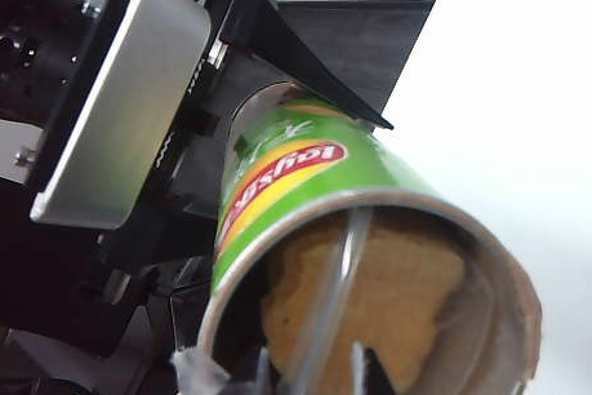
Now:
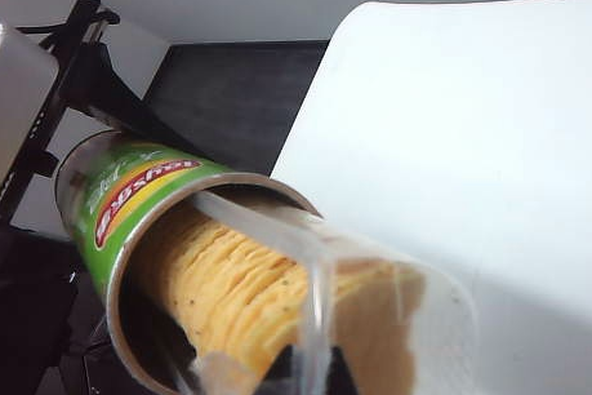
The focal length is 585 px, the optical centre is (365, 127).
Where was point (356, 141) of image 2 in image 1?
[467, 107]
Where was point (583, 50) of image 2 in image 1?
out of view
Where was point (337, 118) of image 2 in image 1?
[445, 82]
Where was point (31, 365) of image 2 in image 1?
[125, 305]
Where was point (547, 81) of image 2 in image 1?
out of view
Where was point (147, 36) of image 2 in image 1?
out of view
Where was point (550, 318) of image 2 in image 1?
out of view
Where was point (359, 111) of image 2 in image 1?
[470, 76]
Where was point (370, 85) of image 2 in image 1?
[484, 48]
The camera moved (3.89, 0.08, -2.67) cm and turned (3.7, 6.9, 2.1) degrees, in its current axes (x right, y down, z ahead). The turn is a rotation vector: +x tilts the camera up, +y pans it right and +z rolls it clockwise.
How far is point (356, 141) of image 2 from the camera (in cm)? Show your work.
In image 1: (467, 107)
Lens distortion: small
With the camera's turn undone = (467, 107) rotated by (-3.7, -6.9, -2.1) degrees = (395, 142)
Disparity in x = 395 − 356 = 39 px
Pixels from centre = 395 − 365 = 30 px
Depth = (focal length × move right − pixels from centre × move ahead) ÷ disparity = (585 × 3.89 − 30 × (-2.67)) ÷ 39 = (2275.65 − (-80.1)) ÷ 39 = 2355.75 ÷ 39 = 60.4 cm
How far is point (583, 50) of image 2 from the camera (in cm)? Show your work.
In image 1: out of view, so can't triangulate
Estimated depth ≈ 43.4 cm
